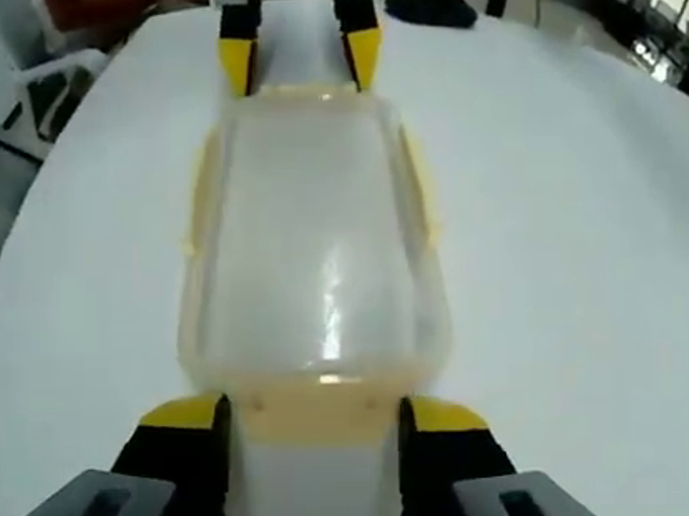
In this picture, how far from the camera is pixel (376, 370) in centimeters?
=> 13.3 centimetres
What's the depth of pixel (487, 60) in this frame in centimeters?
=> 26.8 centimetres
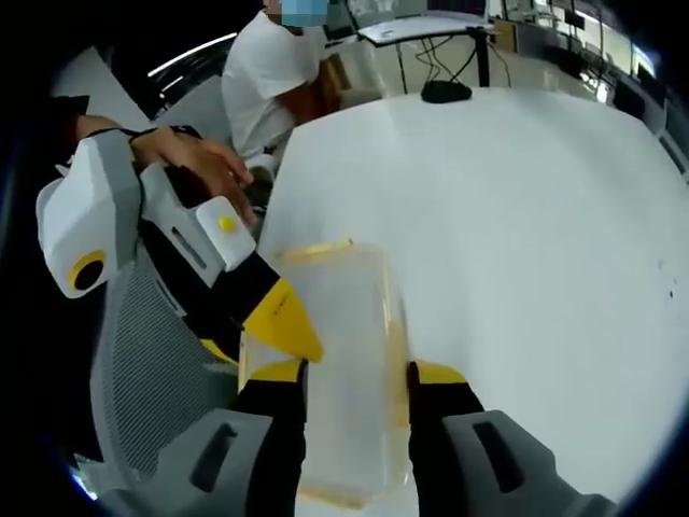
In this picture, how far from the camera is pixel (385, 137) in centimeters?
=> 31.3 centimetres
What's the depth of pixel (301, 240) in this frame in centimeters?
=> 27.0 centimetres
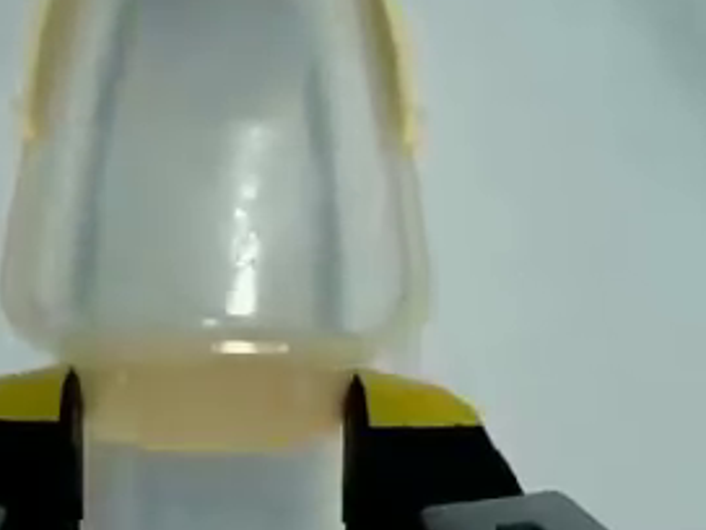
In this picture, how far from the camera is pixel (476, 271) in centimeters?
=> 25.3 centimetres
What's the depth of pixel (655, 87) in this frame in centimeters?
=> 33.2 centimetres
